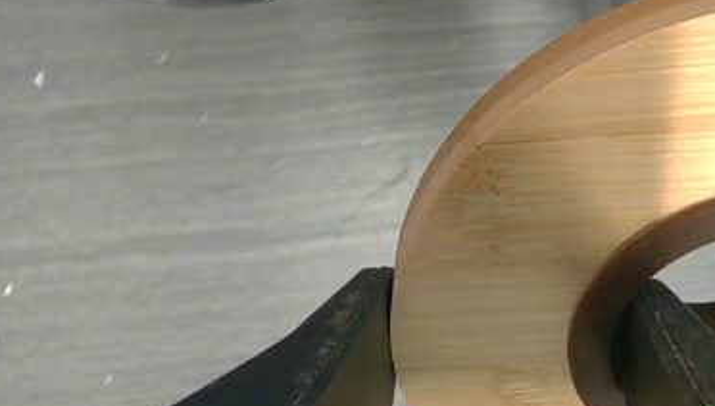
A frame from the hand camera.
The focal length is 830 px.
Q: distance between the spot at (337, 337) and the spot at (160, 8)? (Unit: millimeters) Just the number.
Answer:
184
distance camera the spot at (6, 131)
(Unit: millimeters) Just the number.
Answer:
281
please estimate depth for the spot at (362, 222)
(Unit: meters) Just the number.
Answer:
0.297
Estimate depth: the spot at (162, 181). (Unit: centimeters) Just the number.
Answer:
28.9
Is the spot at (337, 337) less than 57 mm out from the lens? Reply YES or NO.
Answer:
NO
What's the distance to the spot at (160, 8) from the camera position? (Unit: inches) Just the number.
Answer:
10.6
